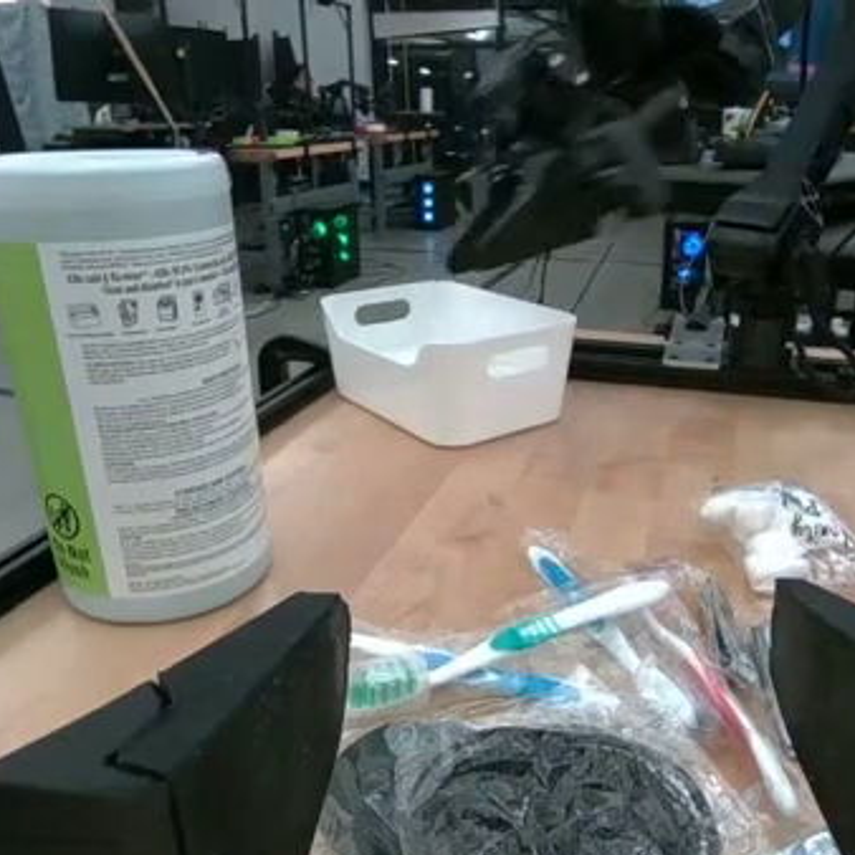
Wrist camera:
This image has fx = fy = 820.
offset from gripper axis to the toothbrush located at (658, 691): Right: 61 mm, then down: 145 mm.
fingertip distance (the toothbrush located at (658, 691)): 243 mm.
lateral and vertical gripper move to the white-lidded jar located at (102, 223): Left: 162 mm, then up: 34 mm.
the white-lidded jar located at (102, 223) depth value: 325 mm.
